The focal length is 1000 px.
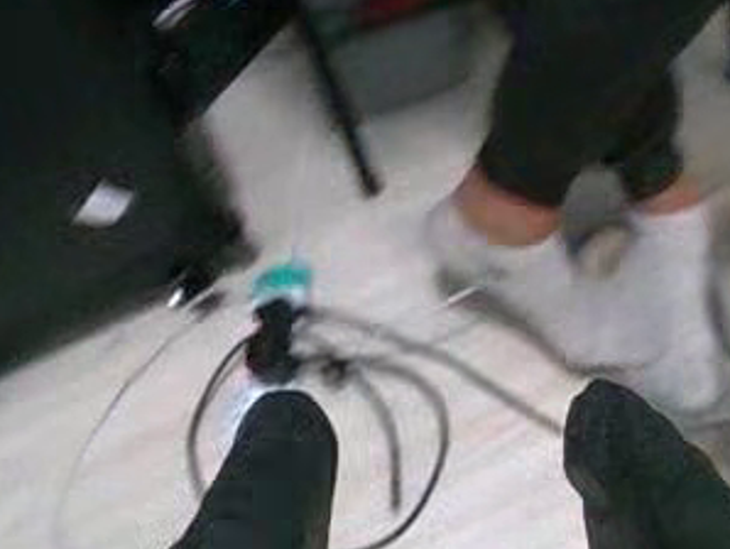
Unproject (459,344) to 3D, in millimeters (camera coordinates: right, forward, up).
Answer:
(85, 909, -63)

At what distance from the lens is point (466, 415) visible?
0.87 meters

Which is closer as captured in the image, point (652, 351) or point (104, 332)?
point (652, 351)

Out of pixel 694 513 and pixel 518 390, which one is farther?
pixel 518 390

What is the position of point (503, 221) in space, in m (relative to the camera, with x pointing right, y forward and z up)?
(0.105, 0.762, 0.040)

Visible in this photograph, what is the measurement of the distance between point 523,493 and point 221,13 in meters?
0.69

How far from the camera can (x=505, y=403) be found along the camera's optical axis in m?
0.86

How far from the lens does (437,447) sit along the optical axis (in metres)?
0.86

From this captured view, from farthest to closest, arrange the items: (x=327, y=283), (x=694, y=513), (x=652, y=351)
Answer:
1. (x=327, y=283)
2. (x=652, y=351)
3. (x=694, y=513)

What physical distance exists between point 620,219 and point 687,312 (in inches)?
5.02

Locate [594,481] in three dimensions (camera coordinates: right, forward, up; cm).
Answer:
(2.1, 9.4, -1.9)

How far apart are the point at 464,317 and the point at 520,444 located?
0.14 metres

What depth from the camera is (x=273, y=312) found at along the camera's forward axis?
93.9 centimetres

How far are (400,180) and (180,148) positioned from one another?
257 millimetres

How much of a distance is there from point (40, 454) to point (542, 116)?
0.59 metres

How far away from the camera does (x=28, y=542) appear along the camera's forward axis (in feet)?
3.01

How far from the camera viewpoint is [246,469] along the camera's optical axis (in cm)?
8.4

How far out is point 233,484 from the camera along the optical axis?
0.08 m

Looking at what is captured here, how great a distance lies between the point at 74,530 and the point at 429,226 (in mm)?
427

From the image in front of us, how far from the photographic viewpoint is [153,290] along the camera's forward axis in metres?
0.99

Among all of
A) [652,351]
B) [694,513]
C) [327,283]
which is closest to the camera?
[694,513]

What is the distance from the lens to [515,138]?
0.71 metres
